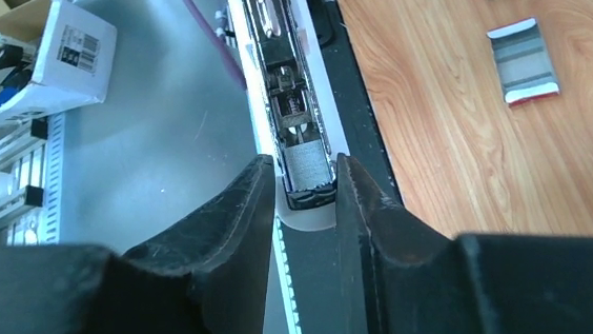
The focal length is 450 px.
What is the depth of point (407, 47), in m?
0.43
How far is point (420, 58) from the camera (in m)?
0.42
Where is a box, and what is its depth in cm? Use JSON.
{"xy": [77, 47], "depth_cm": 61.9}
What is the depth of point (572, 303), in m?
0.03
